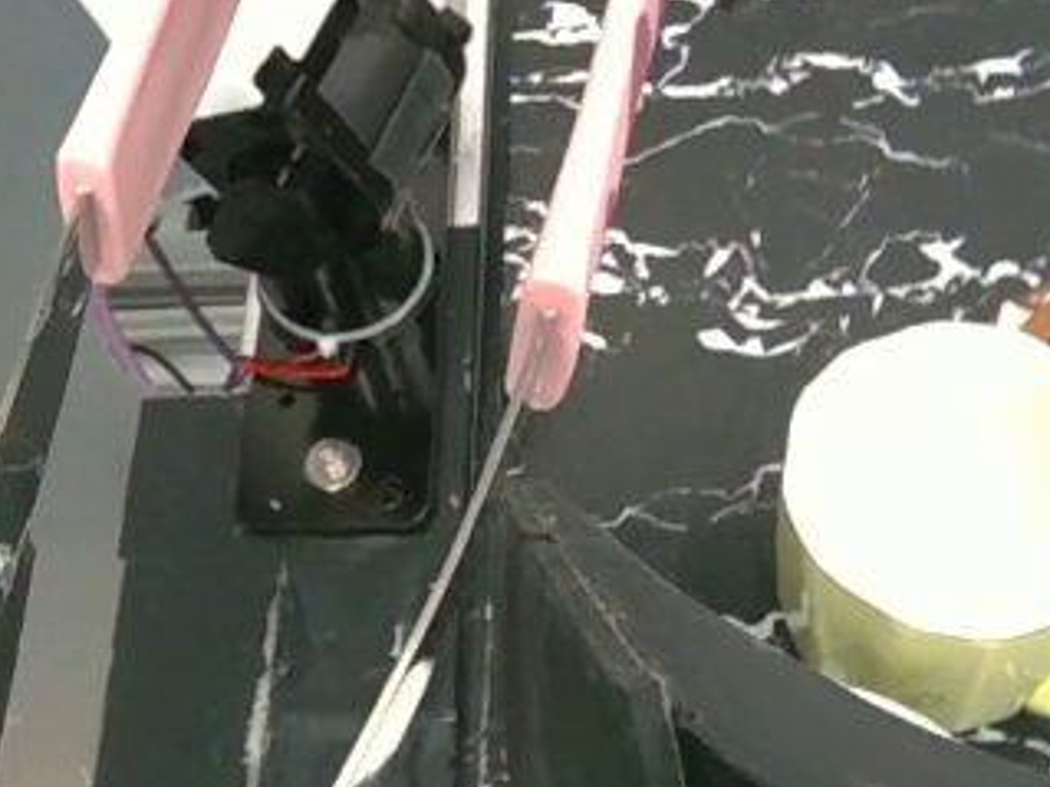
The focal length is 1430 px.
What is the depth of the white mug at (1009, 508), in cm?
34.5
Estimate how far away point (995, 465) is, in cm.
33.6
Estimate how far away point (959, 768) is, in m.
0.072
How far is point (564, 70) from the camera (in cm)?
57.4
